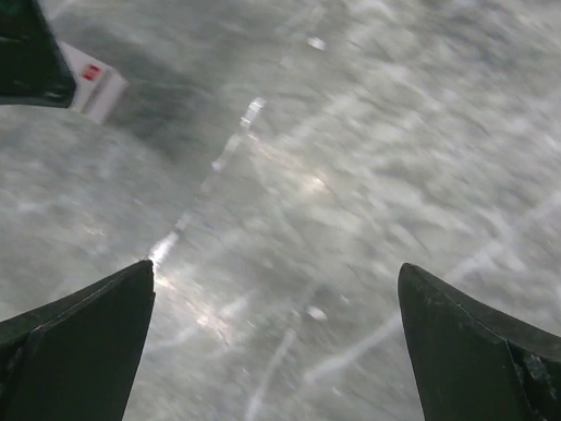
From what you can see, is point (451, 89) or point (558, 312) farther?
point (451, 89)

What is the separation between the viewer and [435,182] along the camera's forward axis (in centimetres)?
21.3

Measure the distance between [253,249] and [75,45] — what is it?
0.528 feet

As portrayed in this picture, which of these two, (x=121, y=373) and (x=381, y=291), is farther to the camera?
(x=381, y=291)

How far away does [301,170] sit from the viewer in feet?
0.733

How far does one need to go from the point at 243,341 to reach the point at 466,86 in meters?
0.172

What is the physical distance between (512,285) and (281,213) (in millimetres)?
117

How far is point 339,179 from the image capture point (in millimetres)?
220

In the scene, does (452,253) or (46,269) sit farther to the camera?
(46,269)

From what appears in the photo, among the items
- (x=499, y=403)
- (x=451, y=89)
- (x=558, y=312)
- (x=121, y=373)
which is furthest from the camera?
(x=451, y=89)

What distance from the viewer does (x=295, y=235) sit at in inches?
8.60

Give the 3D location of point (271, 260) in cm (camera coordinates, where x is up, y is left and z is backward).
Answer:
(-2.5, 0.4, -21.8)

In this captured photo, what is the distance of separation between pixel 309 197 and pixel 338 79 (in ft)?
0.215

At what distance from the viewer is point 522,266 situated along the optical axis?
0.201 meters

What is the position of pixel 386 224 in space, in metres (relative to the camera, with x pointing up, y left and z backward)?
(-0.007, -0.053, -0.213)

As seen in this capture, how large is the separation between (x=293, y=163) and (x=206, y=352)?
0.350 feet

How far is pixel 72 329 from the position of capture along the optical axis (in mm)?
96

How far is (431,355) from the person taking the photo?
11.3 cm

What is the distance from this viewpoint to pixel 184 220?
228 mm

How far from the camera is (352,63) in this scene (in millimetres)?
228

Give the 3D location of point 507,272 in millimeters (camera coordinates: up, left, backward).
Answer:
(-29, -109, -201)

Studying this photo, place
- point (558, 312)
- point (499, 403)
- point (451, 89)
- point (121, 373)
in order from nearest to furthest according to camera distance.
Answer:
point (499, 403) → point (121, 373) → point (558, 312) → point (451, 89)

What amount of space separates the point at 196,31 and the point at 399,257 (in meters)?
0.167
